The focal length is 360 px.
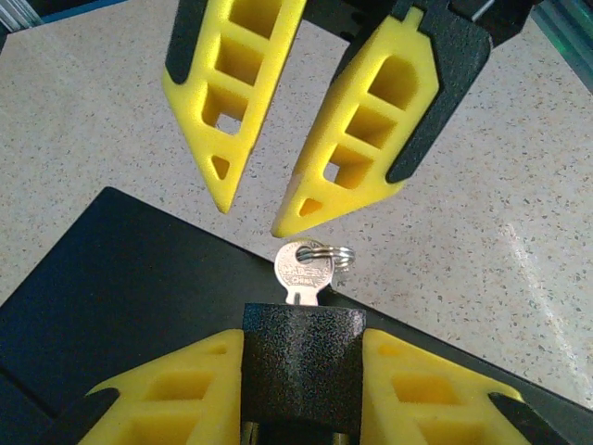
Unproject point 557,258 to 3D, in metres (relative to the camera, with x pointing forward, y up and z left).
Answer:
(0.267, -0.027, -0.195)

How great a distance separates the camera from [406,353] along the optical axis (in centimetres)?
7.7

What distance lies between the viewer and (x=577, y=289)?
0.835 feet

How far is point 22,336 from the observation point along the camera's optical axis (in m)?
0.118

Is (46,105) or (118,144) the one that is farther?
(46,105)

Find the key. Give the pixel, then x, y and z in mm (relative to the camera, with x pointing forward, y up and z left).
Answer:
(304,269), at (100, -13, -2)

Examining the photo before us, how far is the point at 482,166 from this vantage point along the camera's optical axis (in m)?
0.314

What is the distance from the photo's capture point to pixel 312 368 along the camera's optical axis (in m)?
0.083

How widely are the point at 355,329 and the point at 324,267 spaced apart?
0.065ft

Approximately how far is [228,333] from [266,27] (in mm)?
77

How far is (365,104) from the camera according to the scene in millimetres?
86

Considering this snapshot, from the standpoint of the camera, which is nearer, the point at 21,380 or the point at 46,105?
the point at 21,380

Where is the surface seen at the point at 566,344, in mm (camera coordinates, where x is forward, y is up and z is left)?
(240, -82, -182)

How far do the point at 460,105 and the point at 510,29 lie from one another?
26.7 cm

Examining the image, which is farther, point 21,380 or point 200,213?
point 200,213

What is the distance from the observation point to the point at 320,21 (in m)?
0.127

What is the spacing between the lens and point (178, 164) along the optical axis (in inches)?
14.98

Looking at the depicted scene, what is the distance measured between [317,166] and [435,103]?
32mm
